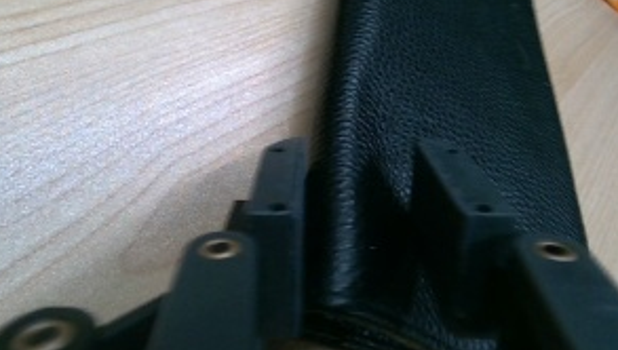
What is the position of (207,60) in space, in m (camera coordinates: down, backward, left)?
(-0.032, -0.125, 0.028)

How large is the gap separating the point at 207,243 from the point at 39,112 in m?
0.056

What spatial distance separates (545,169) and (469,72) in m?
0.045

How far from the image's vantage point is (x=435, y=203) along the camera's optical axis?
0.085m

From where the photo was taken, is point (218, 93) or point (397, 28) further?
point (397, 28)

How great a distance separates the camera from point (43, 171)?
9.3 centimetres

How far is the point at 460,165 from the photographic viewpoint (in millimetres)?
89

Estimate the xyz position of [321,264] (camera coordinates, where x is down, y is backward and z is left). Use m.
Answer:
(0.017, -0.087, -0.002)

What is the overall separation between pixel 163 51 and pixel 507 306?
100 millimetres

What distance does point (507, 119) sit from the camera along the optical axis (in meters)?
0.167

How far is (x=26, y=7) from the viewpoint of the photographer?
0.107 m

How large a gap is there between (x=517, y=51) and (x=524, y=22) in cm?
2.9

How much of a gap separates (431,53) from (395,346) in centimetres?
10.6

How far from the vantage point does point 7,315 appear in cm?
8.0

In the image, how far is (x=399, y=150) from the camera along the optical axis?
11.6 centimetres

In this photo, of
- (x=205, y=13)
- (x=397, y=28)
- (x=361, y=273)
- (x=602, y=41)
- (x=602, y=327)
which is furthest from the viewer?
(x=602, y=41)

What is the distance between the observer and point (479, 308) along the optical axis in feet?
0.253

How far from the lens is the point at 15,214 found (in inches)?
3.43

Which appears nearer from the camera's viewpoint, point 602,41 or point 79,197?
point 79,197

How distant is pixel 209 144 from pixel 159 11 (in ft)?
0.141

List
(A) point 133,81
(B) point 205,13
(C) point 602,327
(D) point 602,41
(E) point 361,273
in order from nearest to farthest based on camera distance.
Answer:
(C) point 602,327 < (E) point 361,273 < (A) point 133,81 < (B) point 205,13 < (D) point 602,41

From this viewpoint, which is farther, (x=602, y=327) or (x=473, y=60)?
(x=473, y=60)

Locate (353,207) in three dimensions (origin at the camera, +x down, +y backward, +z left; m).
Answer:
(0.007, -0.095, -0.009)
